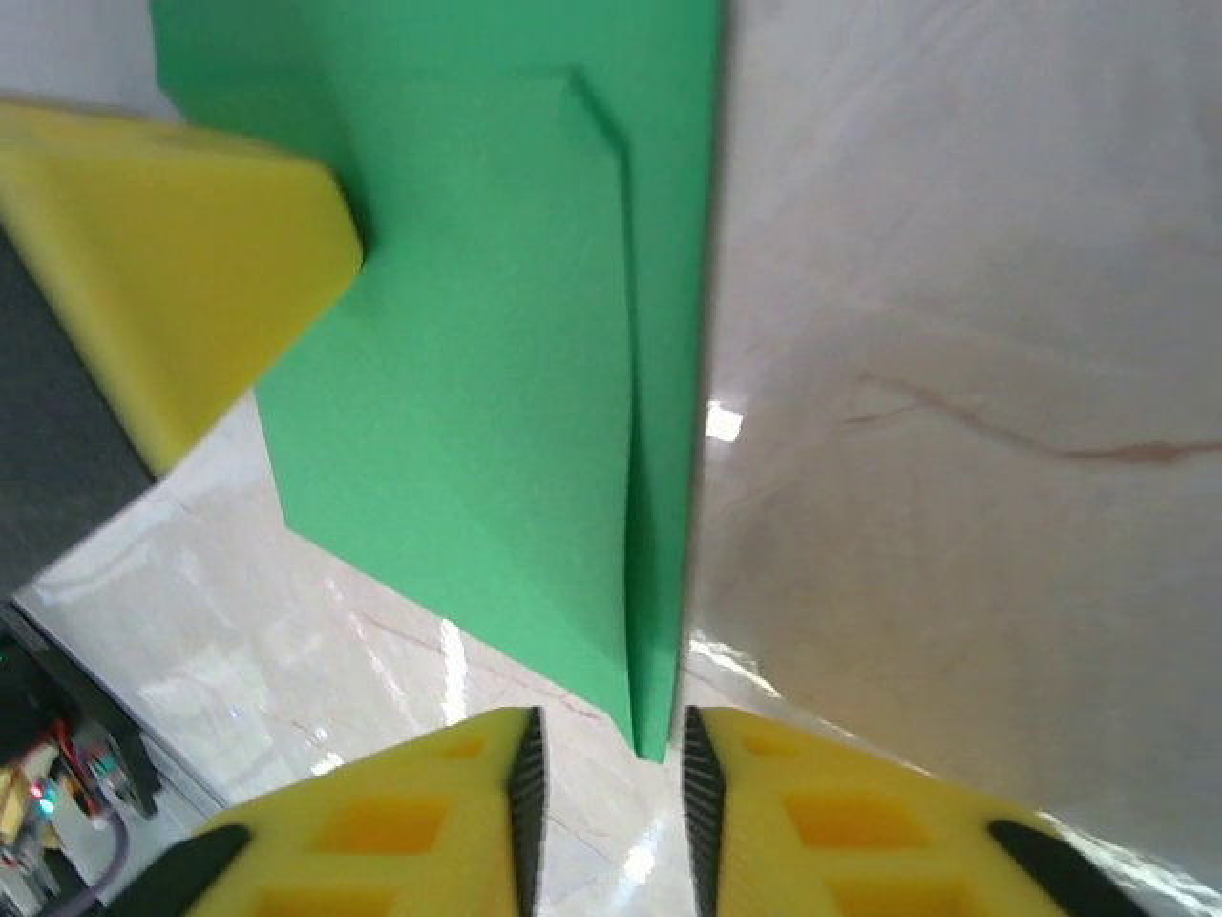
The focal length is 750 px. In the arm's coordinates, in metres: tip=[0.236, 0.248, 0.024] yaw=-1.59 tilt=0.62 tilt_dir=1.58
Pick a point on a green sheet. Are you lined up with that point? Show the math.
Green sheet: pixel (312, 77)
Where the gripper would land if lowered vertically: (675, 675)
Offset right in the image ≈ -0.056 m
Offset up in the image ≈ 0.075 m
Image right, in the arm's axes = (cos(yaw), sin(yaw)) = (cos(-1.59), sin(-1.59)) = (-0.019, -1.000)
Image up, in the arm's axes = (-sin(yaw), cos(yaw)) = (1.000, -0.019)
Move = offset right × image right + offset up × image up = -0.056 × (-0.019, -1.000) + 0.075 × (1.000, -0.019) = (0.076, 0.055) m
New position = tip + move = (0.236, 0.248) + (0.076, 0.055) = (0.312, 0.303) m
Length of the move = √(0.076² + 0.055²) = 0.094 m
Lined up (within 0.02 m)? 0.094 ≥ 0.02, so no
